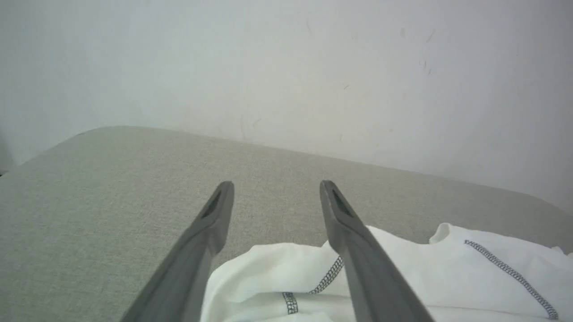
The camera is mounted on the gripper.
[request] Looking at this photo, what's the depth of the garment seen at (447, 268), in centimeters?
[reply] About 20.1 cm
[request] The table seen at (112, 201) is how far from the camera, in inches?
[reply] About 9.6 in
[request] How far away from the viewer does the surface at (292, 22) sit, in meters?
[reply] About 0.455 m
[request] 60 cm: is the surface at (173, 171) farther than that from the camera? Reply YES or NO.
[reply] NO
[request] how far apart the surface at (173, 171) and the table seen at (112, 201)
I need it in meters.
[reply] About 0.082 m
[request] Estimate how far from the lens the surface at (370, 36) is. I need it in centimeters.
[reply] About 46.3 cm
